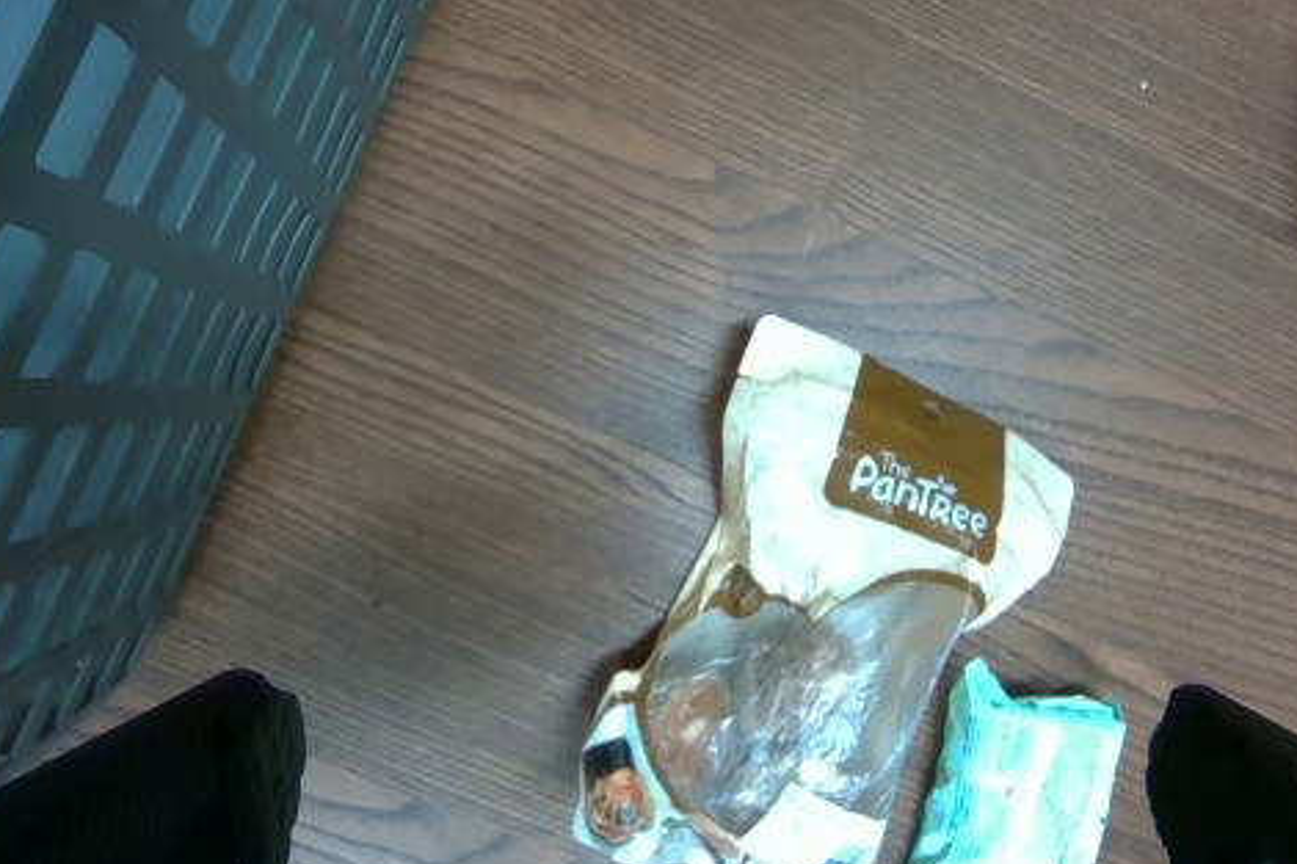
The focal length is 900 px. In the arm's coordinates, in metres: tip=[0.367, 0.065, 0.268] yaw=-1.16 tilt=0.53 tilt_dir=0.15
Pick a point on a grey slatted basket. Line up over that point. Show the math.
Grey slatted basket: at (117, 70)
Where the gripper would land: (615, 526)
Offset right in the picture ≈ -0.101 m
Offset up in the picture ≈ 0.098 m
Picture right, in the arm's axes = (cos(yaw), sin(yaw)) = (cos(-1.16), sin(-1.16)) = (0.399, -0.917)
Picture up, in the arm's axes = (-sin(yaw), cos(yaw)) = (0.917, 0.399)
Move = offset right · picture right + offset up · picture up = -0.101 · (0.399, -0.917) + 0.098 · (0.917, 0.399) = (0.050, 0.132) m
Goal = tip + move = (0.367, 0.065) + (0.050, 0.132) = (0.417, 0.197) m
Distance to move = √(0.050² + 0.132²) = 0.141 m
Lined up to begin with (within 0.02 m)? 0.141 ≥ 0.02, so no
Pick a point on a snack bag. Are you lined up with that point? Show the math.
Snack bag: at (895, 506)
Where the gripper would land: (615, 526)
Offset right in the picture ≈ 0.100 m
Offset up in the picture ≈ 0.011 m
Picture right, in the arm's axes = (cos(yaw), sin(yaw)) = (cos(-1.16), sin(-1.16)) = (0.399, -0.917)
Picture up, in the arm's axes = (-sin(yaw), cos(yaw)) = (0.917, 0.399)
Move = offset right · picture right + offset up · picture up = 0.100 · (0.399, -0.917) + 0.011 · (0.917, 0.399) = (0.050, -0.087) m
Goal = tip + move = (0.367, 0.065) + (0.050, -0.087) = (0.417, -0.022) m
Distance to move = √(0.050² + (-0.087)²) = 0.100 m
Lined up (within 0.02 m)? 0.100 ≥ 0.02, so no
